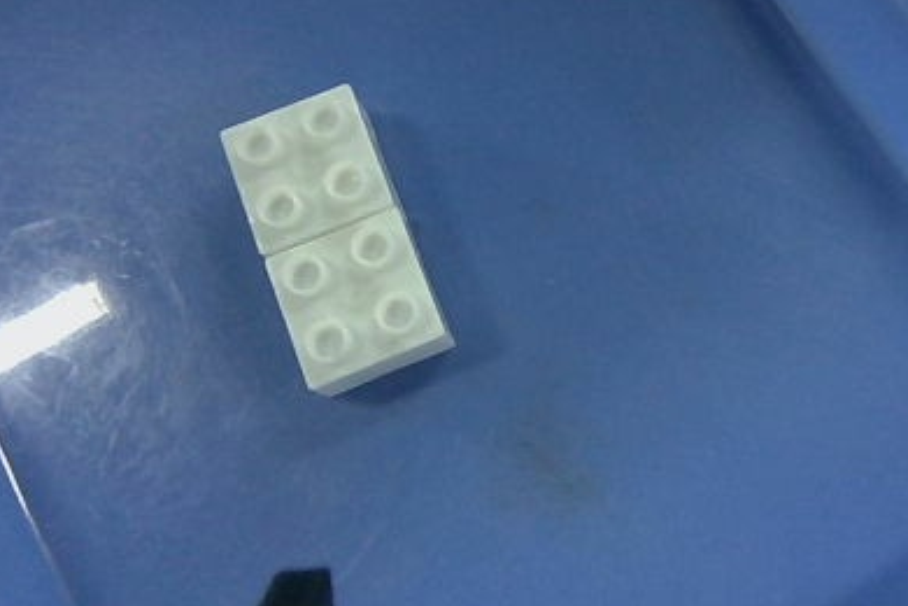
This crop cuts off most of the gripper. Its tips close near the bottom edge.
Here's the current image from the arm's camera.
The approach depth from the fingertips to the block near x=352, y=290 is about 83 millimetres.
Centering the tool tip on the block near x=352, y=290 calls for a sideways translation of 62 millimetres left.
